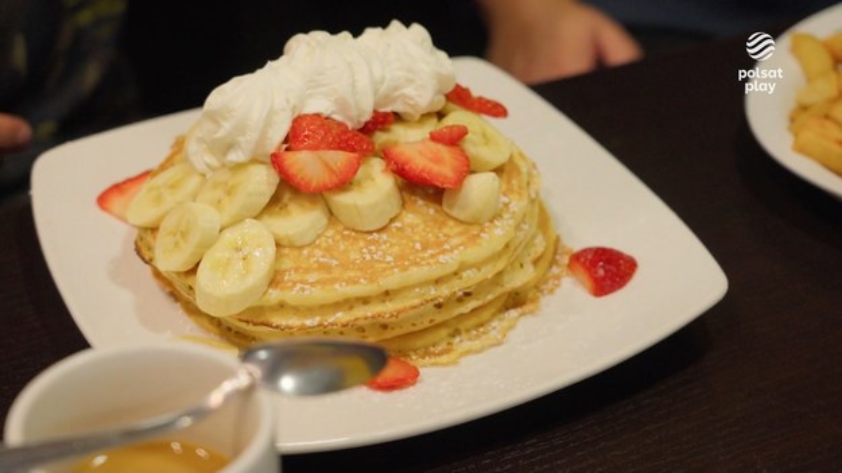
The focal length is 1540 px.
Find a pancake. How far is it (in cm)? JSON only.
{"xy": [356, 239], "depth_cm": 63.7}
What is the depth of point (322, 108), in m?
0.647
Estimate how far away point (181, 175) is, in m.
0.668
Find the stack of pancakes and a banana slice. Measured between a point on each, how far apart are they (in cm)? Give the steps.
Stack of pancakes: at (399, 278), depth ~ 61.9 cm
Banana slice: at (236, 268), depth ~ 61.3 cm
Difference in the image plane ~ 6.5 cm
Depth difference = 61.9 - 61.3 = 0.6 cm
Distance = sqrt(difference in the image plane**2 + depth difference**2) = sqrt(6.5**2 + 0.6**2) = 6.5 cm
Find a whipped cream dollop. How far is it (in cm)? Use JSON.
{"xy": [319, 90], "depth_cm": 64.7}
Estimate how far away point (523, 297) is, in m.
0.664
